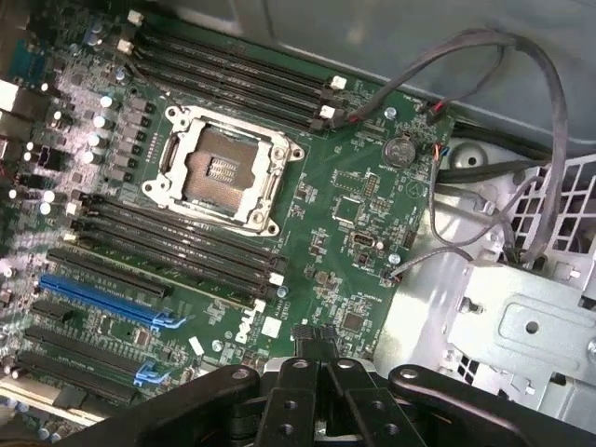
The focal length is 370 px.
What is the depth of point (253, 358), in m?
0.265
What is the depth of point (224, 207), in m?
0.259
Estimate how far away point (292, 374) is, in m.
0.103
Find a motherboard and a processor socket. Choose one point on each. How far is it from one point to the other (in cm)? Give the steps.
Motherboard: at (191, 218), depth ≈ 26.0 cm
Processor socket: at (222, 163), depth ≈ 25.9 cm
Offset in the image plane ≈ 4.5 cm
Depth offset = 26.0 − 25.9 = 0.1 cm
Straight-line distance = √(offset in the image plane² + depth offset²) = √(4.5² + 0.1²) = 4.5 cm
